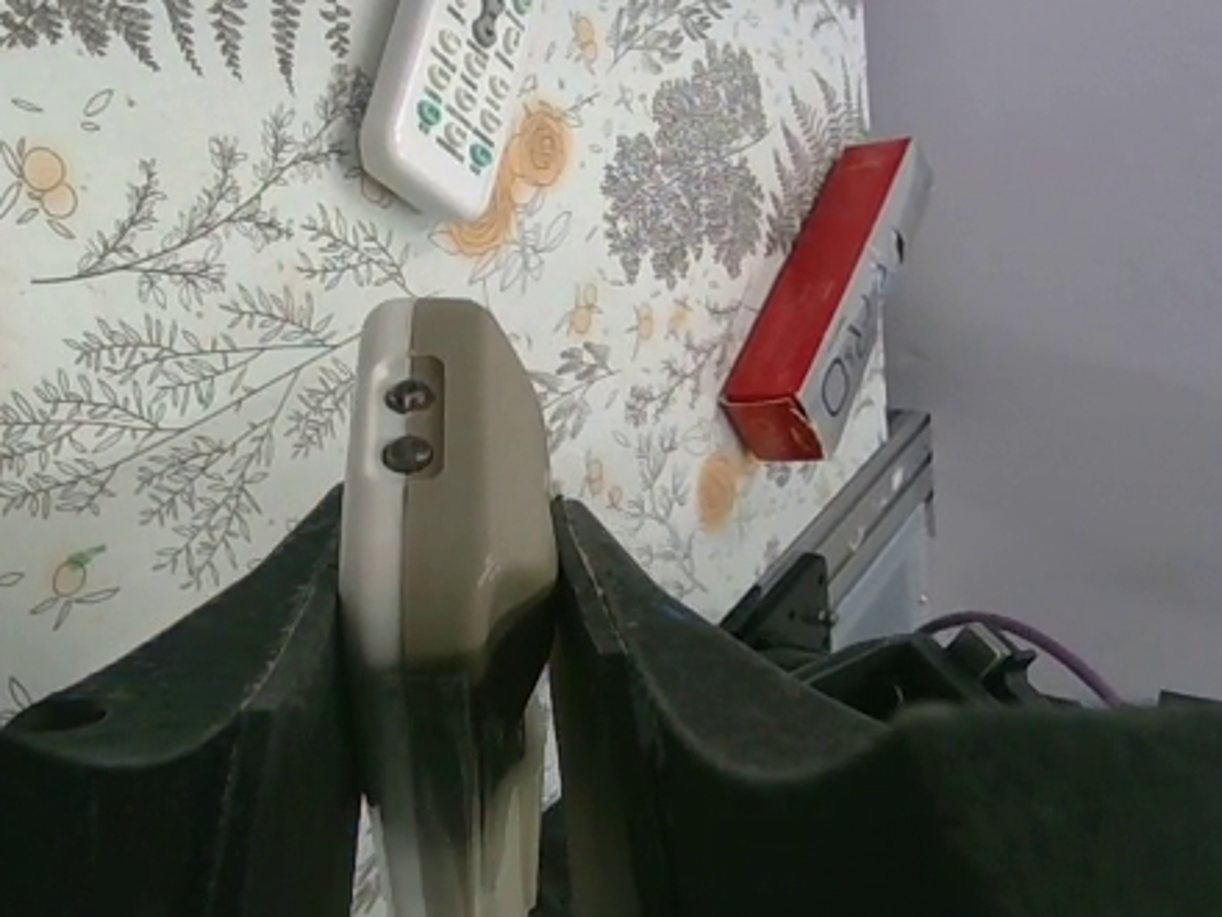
To fit around the red box at (x=801, y=368), the fingers should spread 5.2 cm.
